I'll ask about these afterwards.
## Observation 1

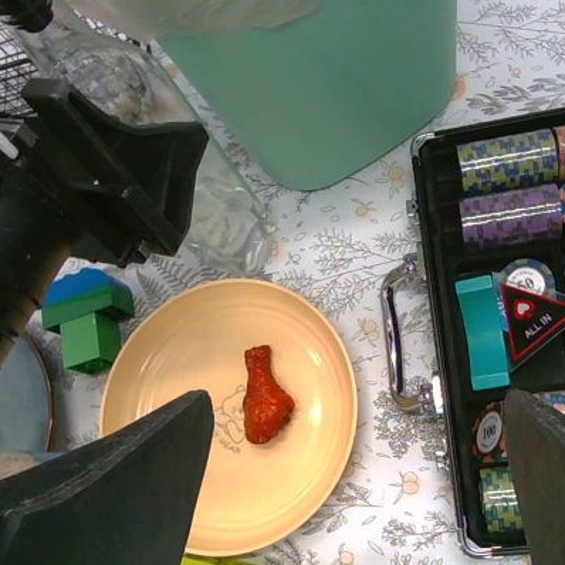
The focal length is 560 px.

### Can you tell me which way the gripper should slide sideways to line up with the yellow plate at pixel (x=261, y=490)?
left

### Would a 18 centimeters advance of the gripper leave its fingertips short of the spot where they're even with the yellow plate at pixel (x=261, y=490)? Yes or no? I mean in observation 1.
no

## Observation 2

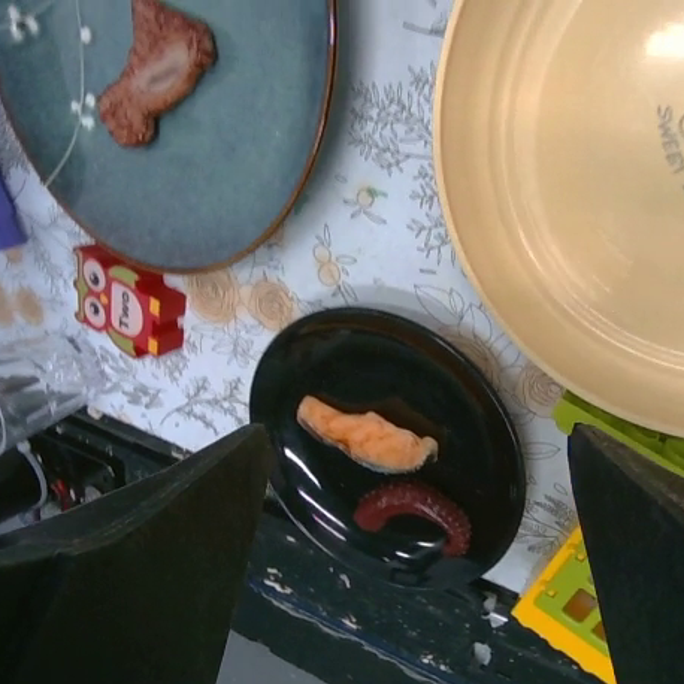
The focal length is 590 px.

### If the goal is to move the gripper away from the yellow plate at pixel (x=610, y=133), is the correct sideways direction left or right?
left

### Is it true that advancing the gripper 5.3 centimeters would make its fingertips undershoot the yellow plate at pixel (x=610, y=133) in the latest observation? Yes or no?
yes

